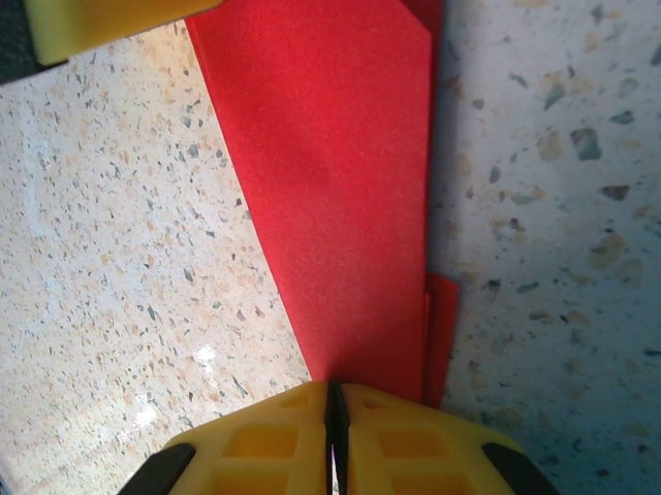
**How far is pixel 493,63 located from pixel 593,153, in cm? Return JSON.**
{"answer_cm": 1.9}

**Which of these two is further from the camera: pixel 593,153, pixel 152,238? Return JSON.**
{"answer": "pixel 152,238"}

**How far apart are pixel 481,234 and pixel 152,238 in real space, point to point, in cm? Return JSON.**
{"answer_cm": 9.4}

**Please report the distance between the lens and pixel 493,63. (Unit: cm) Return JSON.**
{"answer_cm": 6.0}

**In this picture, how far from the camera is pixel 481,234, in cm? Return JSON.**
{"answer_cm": 6.7}

